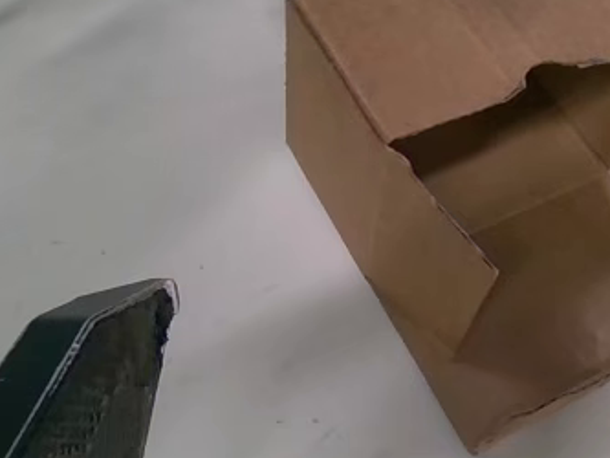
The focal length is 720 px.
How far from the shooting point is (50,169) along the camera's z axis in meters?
0.259

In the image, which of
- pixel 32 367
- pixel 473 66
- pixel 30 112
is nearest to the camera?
pixel 32 367

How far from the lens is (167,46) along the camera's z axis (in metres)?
0.288

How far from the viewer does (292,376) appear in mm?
208

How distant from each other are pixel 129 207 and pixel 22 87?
0.234 ft

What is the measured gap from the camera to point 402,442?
19.4cm

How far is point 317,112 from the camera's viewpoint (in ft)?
0.710

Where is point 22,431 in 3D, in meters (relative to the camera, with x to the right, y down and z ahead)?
(-0.024, 0.018, 0.064)

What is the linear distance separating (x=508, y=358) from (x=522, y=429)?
24 mm

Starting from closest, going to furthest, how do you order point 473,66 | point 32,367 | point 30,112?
point 32,367, point 473,66, point 30,112

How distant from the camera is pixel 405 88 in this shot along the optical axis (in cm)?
18.6

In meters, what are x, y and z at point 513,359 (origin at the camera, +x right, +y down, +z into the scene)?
(0.062, 0.039, 0.208)

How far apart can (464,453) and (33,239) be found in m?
0.152

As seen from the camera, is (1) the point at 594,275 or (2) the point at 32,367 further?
(1) the point at 594,275

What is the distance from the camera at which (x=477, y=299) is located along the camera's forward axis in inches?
6.97

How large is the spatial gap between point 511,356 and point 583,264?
0.138 feet

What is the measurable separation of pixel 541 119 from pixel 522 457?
12.7 cm

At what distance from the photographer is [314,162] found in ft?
0.776

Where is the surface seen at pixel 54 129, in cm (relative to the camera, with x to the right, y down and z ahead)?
(-8.8, -3.5, 26.9)

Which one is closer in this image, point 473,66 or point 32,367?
point 32,367

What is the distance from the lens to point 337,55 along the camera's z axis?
19.3cm

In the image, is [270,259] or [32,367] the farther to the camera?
[270,259]
